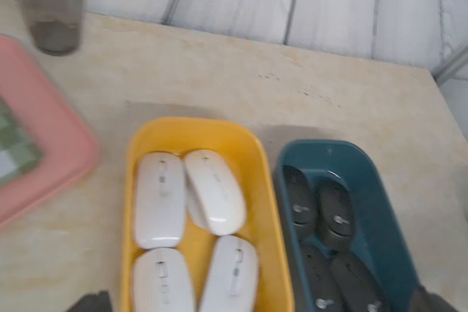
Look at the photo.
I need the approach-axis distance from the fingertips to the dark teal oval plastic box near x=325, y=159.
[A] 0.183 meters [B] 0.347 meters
B
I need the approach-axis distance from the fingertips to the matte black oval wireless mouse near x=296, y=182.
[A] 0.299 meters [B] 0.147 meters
A
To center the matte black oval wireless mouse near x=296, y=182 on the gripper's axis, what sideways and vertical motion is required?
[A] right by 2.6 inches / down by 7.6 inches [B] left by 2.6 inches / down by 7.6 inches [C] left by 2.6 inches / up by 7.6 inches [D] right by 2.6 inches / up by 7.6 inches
A
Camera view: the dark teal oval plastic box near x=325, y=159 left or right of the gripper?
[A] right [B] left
A
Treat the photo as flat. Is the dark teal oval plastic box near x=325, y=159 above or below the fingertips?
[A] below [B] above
B
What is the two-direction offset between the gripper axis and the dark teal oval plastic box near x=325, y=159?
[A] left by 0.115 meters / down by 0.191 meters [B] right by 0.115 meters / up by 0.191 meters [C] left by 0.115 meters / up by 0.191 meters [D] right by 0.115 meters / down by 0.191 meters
D
